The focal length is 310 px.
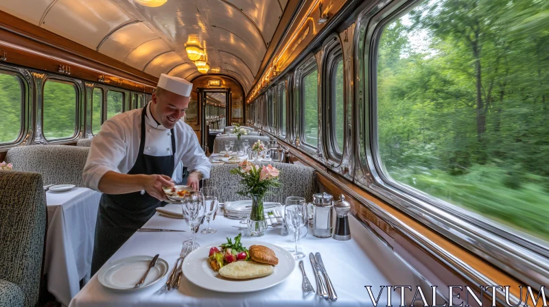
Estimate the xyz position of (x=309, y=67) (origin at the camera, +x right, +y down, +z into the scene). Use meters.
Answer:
(0.44, -1.07, 3.92)

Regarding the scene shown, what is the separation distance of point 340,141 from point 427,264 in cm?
181

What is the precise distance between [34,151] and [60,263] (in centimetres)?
186

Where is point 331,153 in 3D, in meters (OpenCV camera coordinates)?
(0.50, 0.00, 2.74)

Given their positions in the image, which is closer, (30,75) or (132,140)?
(132,140)

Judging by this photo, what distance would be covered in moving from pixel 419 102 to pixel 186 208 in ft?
3.77

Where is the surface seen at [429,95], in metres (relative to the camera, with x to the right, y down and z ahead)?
(0.68, -0.25, 1.37)

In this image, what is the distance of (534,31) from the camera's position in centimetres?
85

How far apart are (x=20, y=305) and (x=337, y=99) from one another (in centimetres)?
254

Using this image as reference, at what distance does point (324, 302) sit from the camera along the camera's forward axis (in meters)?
0.89

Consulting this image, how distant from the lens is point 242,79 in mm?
13750

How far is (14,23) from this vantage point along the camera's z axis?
395cm

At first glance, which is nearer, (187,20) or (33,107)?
(33,107)

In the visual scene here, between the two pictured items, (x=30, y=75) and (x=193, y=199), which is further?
(x=30, y=75)

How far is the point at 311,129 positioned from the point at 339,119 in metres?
1.26

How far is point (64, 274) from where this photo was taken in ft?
6.82

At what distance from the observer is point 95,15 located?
5.05m

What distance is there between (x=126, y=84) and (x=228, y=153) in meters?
4.23

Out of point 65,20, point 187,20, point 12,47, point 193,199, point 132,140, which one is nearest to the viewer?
point 193,199

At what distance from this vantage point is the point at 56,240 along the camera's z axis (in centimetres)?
213

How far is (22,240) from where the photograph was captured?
57.8 inches

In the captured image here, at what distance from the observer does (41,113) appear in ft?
15.3

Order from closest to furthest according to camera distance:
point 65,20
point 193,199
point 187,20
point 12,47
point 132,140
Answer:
point 193,199, point 132,140, point 12,47, point 65,20, point 187,20
